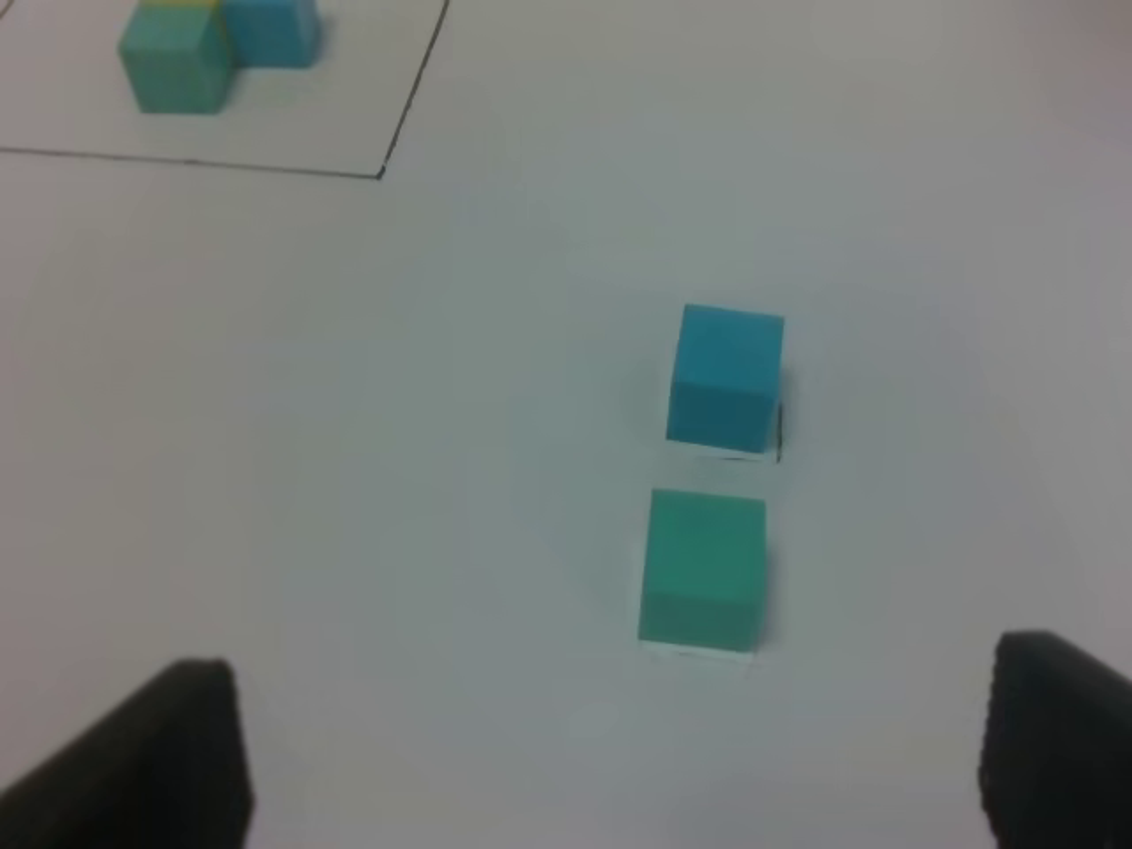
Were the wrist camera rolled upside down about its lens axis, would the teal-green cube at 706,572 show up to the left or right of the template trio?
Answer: Left.
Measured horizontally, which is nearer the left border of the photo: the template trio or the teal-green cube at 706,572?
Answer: The template trio.
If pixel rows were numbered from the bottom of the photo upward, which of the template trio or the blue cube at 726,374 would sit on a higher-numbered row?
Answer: The template trio.
